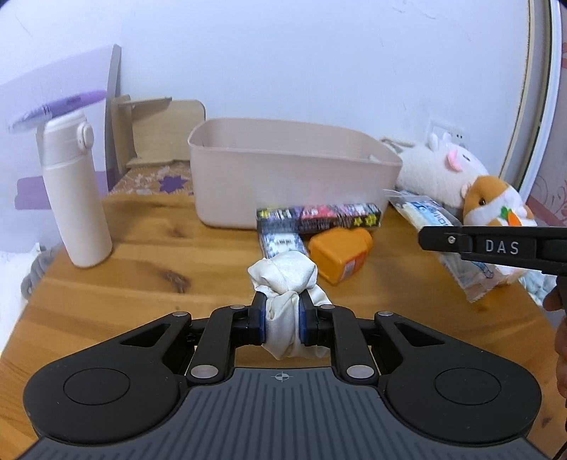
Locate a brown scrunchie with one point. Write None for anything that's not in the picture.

None

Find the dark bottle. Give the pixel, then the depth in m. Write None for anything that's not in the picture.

None

What is the depth value of the white scrunchie in m? Answer in a sentence. Write None for anything that's not in the picture.

From where the picture was taken, the white scrunchie is about 0.135 m away.

